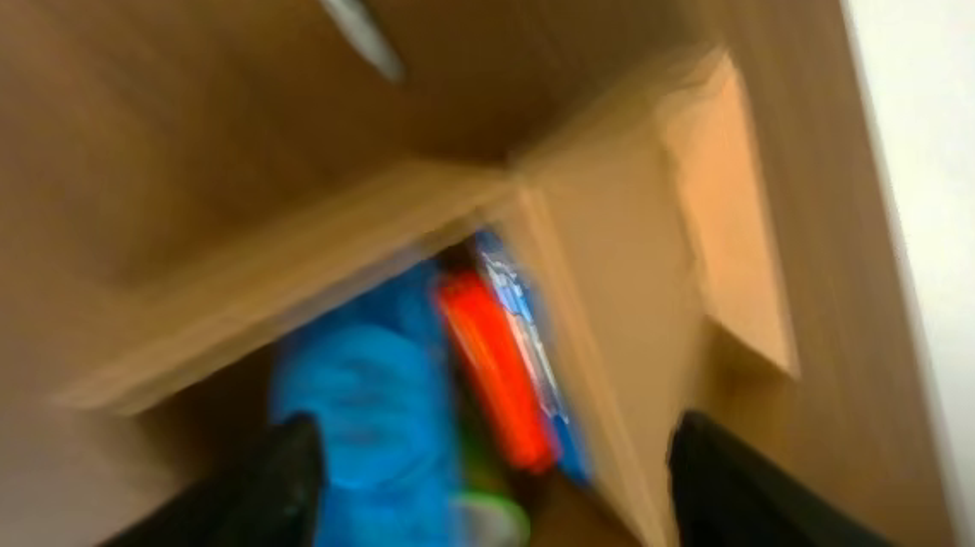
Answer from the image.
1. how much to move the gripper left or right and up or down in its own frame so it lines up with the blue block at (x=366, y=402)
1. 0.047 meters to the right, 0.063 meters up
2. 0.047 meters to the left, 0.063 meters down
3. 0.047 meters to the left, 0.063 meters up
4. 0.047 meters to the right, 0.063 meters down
2
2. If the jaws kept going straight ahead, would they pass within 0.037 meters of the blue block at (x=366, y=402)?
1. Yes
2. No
2
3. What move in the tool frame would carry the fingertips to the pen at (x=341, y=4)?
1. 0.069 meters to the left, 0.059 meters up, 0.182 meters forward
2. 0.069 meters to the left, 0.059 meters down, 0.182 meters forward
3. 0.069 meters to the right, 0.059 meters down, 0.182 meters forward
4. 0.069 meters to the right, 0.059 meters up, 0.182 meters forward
1
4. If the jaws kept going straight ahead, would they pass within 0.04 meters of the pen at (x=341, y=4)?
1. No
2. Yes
1
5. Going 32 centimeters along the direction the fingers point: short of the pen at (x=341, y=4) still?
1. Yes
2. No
2
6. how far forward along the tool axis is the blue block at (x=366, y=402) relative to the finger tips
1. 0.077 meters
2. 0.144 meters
1
